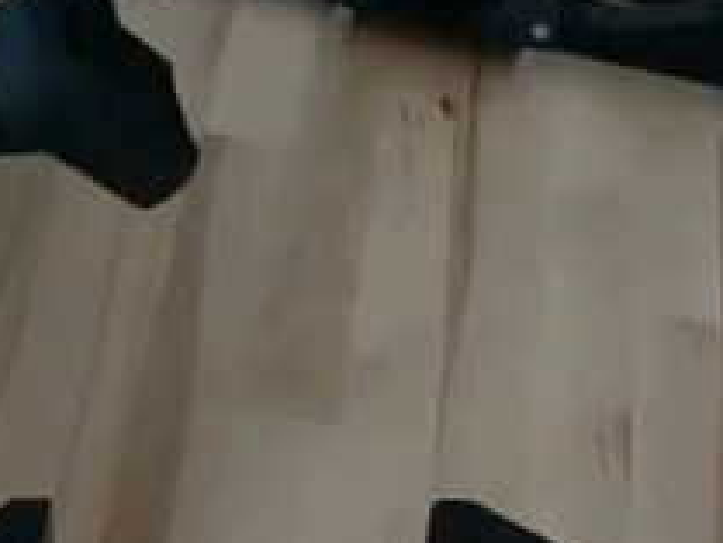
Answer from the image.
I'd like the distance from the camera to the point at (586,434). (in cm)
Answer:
55.2
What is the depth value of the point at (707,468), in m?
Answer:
0.558
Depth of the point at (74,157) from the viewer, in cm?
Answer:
24.9
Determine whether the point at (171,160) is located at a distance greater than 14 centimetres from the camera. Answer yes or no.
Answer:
yes
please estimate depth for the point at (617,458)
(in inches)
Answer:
21.6
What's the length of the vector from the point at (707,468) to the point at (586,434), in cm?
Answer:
5.9
